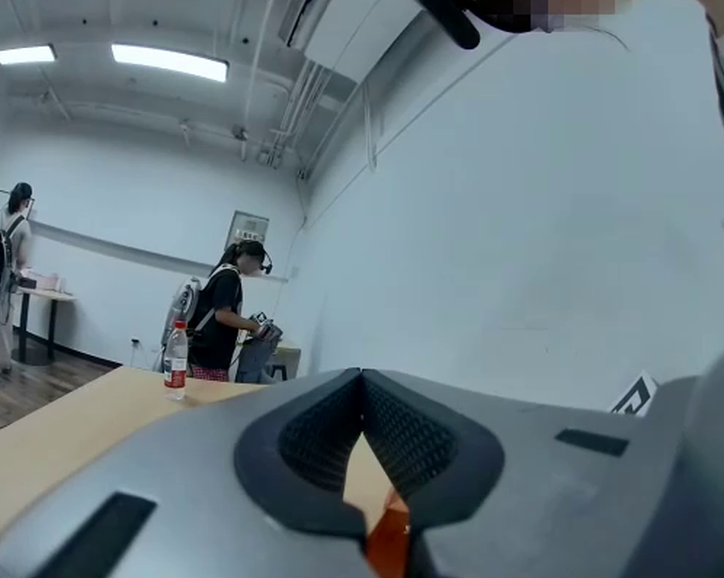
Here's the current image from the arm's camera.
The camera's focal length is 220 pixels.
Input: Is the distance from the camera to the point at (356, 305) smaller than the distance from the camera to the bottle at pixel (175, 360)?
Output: No.
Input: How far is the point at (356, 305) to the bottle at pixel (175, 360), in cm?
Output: Just about 92.2 cm.
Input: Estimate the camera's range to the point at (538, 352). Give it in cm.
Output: Looks like 45.4 cm.
